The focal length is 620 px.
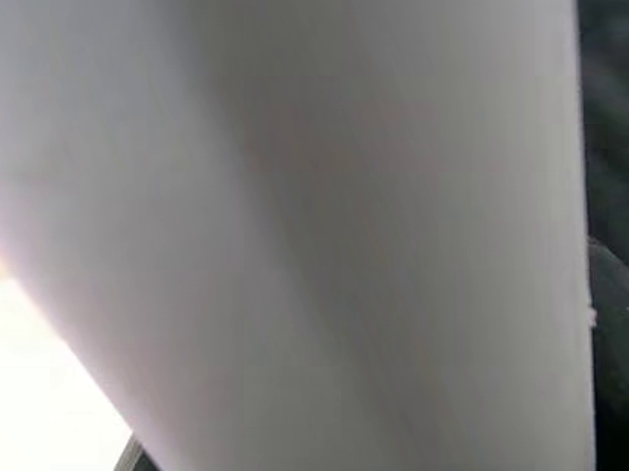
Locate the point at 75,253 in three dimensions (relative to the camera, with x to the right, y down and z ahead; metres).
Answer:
(-0.020, 0.002, 0.052)

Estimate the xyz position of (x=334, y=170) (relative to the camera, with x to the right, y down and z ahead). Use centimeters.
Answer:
(0.2, -0.5, 4.6)

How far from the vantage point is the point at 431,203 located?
4.8cm

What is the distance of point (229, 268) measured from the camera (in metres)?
0.050

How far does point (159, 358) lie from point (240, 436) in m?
0.012

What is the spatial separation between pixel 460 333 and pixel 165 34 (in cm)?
3.4

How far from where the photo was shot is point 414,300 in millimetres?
52

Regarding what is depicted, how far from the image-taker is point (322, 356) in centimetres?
5.4

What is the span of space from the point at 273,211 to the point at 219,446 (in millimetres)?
28

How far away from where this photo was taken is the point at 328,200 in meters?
0.047

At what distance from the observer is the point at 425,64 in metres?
0.044

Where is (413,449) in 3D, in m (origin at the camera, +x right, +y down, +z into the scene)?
(0.010, 0.021, 0.060)

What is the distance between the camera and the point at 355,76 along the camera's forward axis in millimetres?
43

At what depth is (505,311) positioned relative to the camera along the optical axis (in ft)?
0.181

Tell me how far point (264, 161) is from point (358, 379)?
22mm

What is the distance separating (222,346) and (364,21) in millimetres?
30

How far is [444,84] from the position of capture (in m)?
0.045
